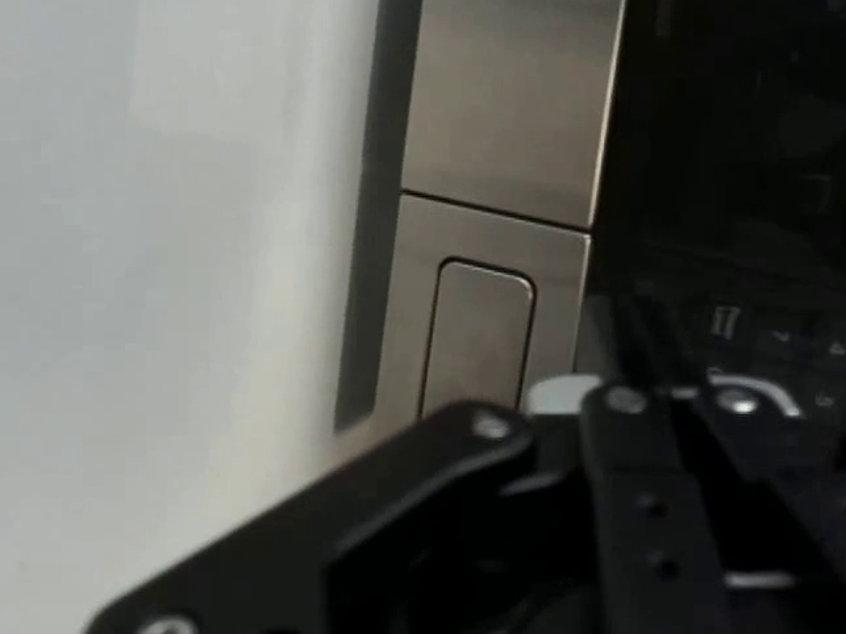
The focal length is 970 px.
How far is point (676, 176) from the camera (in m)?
0.269
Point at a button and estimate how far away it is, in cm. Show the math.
Position in the image: (476, 336)
Edge pixels: (430, 336), (526, 351)
Size in pixels = sqrt((526 - 430)**2 + (351 - 336)**2) = 97 px
Physical size ~ 3.0 cm
Depth = focal length * physical size / size in pixels = 970 * 3.0 / 97 = 30.0 cm
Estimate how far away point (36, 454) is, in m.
0.197
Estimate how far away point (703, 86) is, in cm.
26.3
